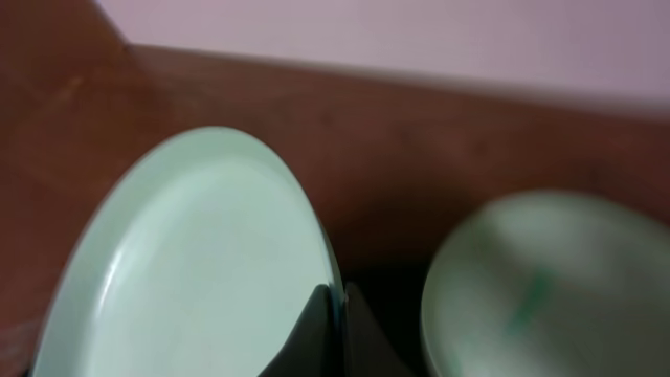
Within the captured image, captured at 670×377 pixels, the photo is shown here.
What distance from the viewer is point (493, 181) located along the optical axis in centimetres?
34.4

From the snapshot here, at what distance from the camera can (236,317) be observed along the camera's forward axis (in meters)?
0.114

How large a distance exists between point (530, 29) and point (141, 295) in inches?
15.96

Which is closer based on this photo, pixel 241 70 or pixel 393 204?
pixel 393 204

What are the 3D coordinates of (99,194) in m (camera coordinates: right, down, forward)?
(-0.342, 0.011, 0.497)

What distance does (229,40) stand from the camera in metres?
0.591

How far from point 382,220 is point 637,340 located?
0.684 ft

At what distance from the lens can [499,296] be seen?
0.856 feet

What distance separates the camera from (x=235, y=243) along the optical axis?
0.120 meters

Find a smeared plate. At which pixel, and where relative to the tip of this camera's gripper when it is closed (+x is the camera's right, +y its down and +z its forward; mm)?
(523, 293), offset (146, 46, 161)

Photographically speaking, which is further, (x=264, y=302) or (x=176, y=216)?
(x=176, y=216)

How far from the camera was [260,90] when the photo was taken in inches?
21.14

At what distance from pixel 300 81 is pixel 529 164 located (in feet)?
1.105

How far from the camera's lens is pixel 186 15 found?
0.593m

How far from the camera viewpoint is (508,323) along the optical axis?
25.2 centimetres

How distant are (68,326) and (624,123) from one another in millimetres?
471

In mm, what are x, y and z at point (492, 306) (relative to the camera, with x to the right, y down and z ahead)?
(124, 92, 260)

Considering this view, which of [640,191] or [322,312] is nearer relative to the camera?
[322,312]
